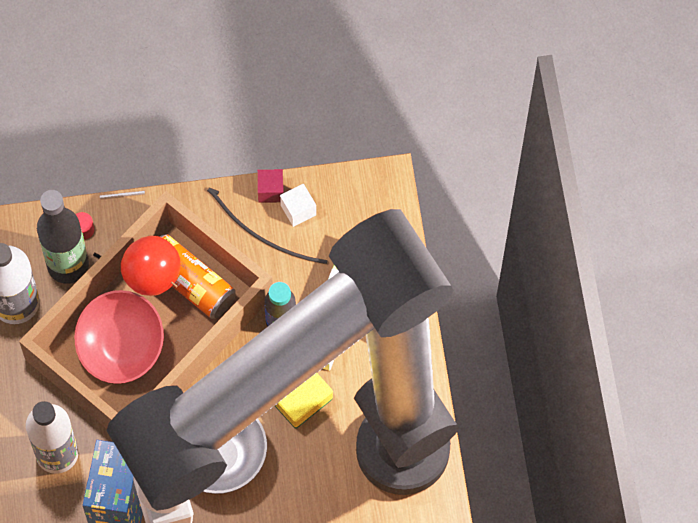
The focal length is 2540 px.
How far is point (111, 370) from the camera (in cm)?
354.2
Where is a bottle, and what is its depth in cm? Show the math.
Position in the image: (51, 437)
Endpoints: (31, 443), (72, 430)
Size in the image = √((72 - 31)² + (443 - 430)²) = 43 px
Real size ≈ 5.7 cm
Distance from the camera = focal length · real size / size in the image = 2540 · 5.7 / 43 = 336.7 cm
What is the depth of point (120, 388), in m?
3.54
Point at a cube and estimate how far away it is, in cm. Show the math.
Position in the image: (270, 185)
Endpoints: (270, 169), (270, 202)
Size in the image = 202 - 169 = 33 px
Real size ≈ 4.7 cm
Distance from the camera = focal length · real size / size in the image = 2540 · 4.7 / 33 = 361.8 cm
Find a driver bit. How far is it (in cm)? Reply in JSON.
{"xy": [122, 195], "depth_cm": 365.0}
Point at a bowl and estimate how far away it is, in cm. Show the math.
Position in the image: (118, 336)
Endpoints: (119, 290), (119, 382)
Size in the image = 382 - 290 = 92 px
Real size ≈ 12.8 cm
Distance from the camera = focal length · real size / size in the image = 2540 · 12.8 / 92 = 353.4 cm
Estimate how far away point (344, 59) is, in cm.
448.0
